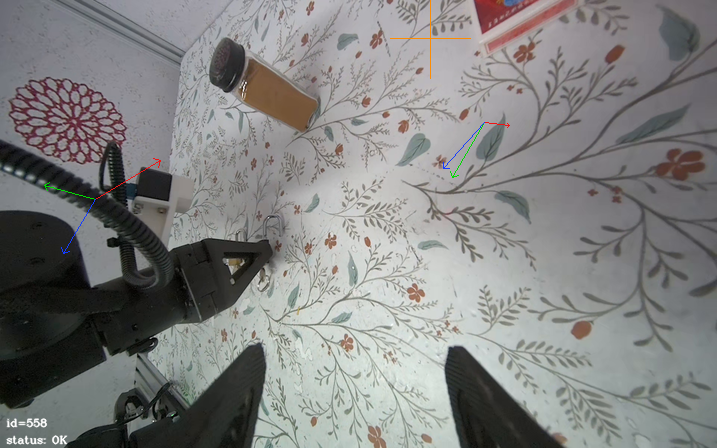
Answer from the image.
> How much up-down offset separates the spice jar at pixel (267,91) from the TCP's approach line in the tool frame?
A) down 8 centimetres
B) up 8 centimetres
B
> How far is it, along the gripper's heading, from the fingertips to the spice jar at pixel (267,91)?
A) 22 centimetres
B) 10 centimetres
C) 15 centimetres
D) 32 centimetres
A
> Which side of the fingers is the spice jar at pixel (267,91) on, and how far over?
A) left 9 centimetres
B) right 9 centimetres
A
